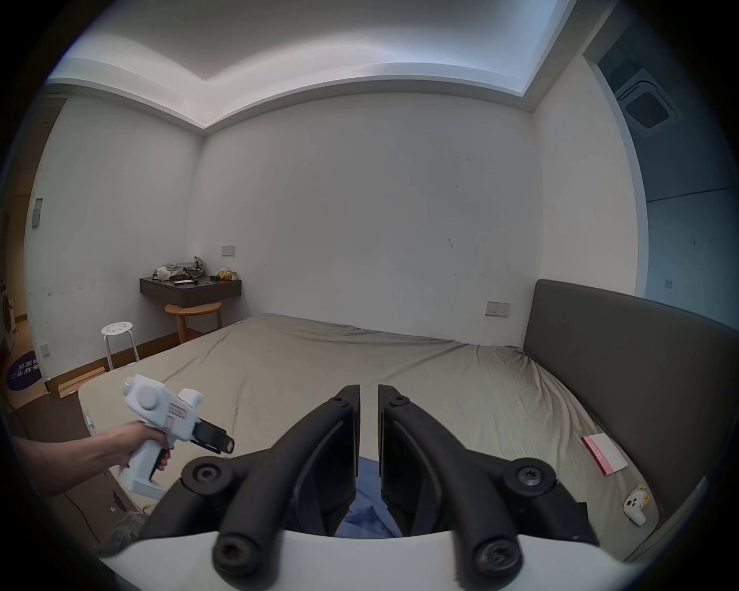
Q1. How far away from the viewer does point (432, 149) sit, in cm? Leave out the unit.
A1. 123.6

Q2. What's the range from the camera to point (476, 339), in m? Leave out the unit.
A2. 1.354

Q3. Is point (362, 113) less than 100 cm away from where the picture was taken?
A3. no

